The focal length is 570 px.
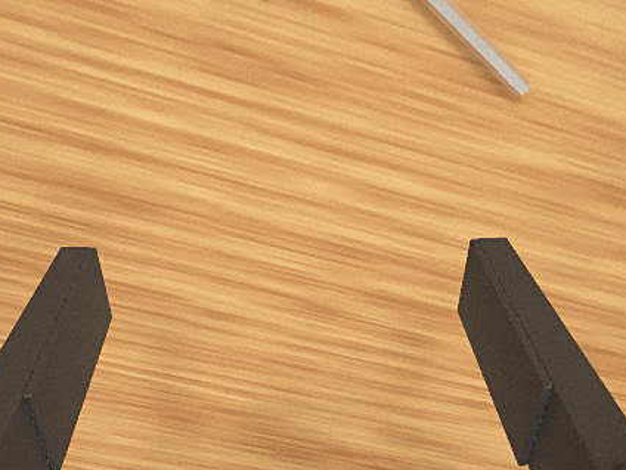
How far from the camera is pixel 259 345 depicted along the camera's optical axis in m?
0.234

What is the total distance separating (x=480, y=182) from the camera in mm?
195

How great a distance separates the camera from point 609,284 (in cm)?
22.5

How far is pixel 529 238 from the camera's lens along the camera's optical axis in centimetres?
21.0

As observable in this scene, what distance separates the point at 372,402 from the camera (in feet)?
0.846

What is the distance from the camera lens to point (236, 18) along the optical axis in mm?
157

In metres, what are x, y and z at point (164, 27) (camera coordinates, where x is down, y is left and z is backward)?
(-0.059, 0.042, -0.157)

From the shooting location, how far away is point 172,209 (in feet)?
0.633

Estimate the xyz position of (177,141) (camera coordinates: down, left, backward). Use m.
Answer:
(-0.030, 0.043, -0.178)

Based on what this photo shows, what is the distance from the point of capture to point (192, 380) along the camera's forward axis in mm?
244

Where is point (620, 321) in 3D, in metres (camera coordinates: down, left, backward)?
(0.033, -0.120, -0.237)

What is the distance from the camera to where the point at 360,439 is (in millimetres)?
273
